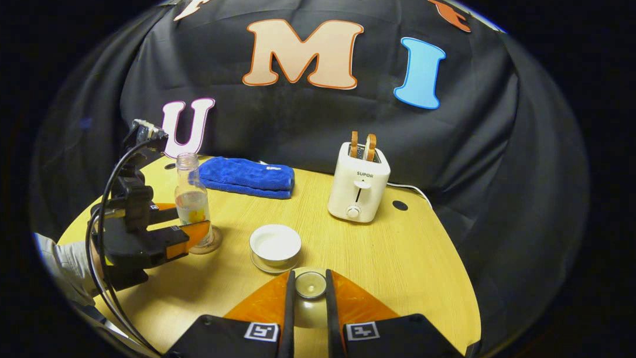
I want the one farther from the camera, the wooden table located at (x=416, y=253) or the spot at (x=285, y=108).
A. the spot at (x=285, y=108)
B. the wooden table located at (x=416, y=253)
A
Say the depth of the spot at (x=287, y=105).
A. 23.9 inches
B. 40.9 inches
A
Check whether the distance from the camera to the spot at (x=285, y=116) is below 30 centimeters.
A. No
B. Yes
A
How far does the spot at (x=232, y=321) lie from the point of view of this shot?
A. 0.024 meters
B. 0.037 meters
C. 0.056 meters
C
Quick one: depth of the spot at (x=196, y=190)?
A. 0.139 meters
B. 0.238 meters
B
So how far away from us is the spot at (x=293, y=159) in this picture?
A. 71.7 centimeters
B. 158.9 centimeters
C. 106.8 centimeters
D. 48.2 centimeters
A
